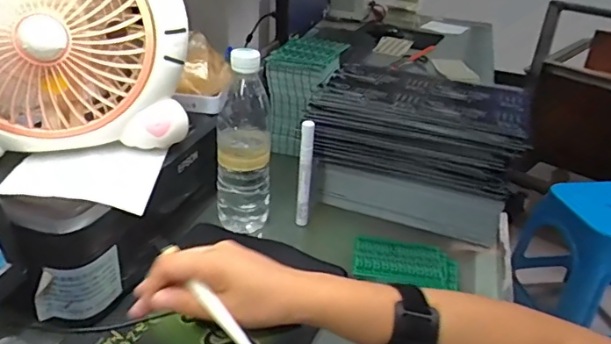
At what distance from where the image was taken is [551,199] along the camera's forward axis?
1.31 meters

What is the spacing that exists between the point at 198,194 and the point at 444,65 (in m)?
0.73

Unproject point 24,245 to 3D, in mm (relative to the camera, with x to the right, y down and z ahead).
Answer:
(-248, 65, 460)

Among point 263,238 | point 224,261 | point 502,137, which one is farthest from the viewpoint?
point 263,238

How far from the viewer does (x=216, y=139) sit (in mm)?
616

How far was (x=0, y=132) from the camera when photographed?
1.651 ft

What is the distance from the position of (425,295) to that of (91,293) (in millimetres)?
309

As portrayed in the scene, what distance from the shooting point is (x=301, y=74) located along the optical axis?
2.588 ft

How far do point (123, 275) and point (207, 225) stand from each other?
0.475 feet

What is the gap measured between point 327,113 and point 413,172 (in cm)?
12.9

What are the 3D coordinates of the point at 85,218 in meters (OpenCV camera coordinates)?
(-0.197, 0.042, 0.468)

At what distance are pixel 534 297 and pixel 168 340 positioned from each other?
1.42 m

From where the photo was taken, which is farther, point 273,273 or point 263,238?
point 263,238

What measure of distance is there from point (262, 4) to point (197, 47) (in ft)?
4.55

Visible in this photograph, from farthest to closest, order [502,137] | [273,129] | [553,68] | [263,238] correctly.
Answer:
[553,68], [273,129], [263,238], [502,137]

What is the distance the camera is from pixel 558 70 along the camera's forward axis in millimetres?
1468

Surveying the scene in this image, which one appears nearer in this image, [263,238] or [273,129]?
[263,238]

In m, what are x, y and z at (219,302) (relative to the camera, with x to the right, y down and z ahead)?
(-0.066, 0.100, 0.401)

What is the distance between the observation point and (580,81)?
1465 millimetres

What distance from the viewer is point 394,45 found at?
136.3cm

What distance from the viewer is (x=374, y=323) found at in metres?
0.41

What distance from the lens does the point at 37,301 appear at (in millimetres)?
485

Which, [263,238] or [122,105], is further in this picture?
[263,238]
